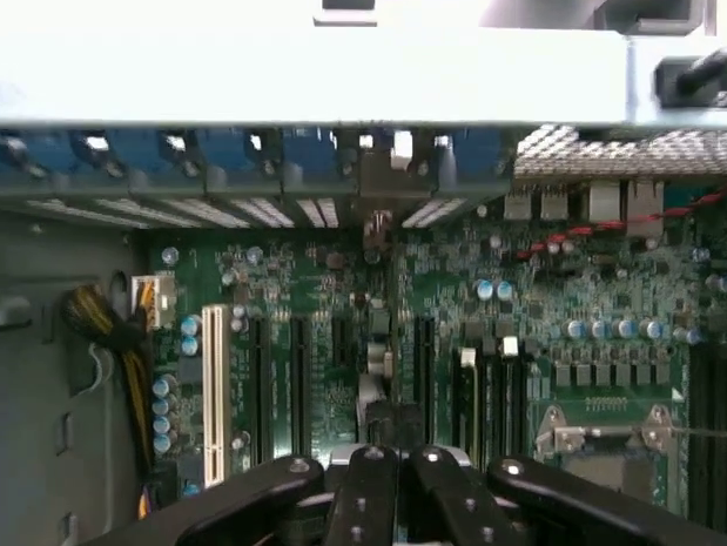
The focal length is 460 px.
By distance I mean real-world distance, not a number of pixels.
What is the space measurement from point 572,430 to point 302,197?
0.189 metres

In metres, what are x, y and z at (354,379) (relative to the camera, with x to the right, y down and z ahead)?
(-0.005, 0.054, 0.231)

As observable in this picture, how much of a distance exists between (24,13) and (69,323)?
0.606ft

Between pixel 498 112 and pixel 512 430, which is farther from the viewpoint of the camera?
pixel 512 430

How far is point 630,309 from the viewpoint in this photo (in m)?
0.236

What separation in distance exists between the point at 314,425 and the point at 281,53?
189 mm

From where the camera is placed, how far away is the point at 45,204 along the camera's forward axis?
0.136 m

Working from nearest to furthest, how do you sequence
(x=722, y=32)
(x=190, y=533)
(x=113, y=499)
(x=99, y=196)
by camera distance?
(x=190, y=533), (x=99, y=196), (x=113, y=499), (x=722, y=32)

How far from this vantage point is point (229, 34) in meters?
0.080

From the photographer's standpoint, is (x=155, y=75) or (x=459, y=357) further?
(x=459, y=357)

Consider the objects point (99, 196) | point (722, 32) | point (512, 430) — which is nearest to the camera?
point (99, 196)

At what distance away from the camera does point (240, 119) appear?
0.268 feet

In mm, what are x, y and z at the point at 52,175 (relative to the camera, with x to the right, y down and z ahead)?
(-81, -25, 120)

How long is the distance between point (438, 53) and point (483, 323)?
0.168 metres

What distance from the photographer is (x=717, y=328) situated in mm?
237

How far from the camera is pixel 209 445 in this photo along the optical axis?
0.708 ft

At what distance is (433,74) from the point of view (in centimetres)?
8.2

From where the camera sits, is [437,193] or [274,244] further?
[274,244]

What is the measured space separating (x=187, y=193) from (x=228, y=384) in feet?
0.420

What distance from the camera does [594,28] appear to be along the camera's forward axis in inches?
9.83

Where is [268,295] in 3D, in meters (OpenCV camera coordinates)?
(-0.047, 0.011, 0.230)

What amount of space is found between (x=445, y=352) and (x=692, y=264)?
0.137 m

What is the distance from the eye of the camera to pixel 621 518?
82 mm
